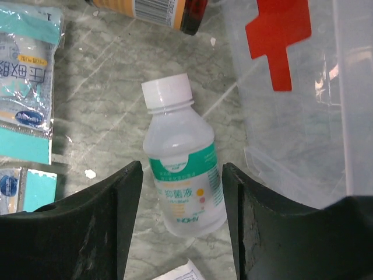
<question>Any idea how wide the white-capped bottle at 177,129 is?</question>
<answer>For the white-capped bottle at 177,129, the width is 4.1 centimetres.</answer>
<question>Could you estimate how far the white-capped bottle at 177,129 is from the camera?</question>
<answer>Relative to the camera, the white-capped bottle at 177,129 sits at a depth of 13.2 centimetres.</answer>
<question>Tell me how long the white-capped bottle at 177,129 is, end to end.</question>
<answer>From one end to the other, the white-capped bottle at 177,129 is roughly 9.9 centimetres.</answer>
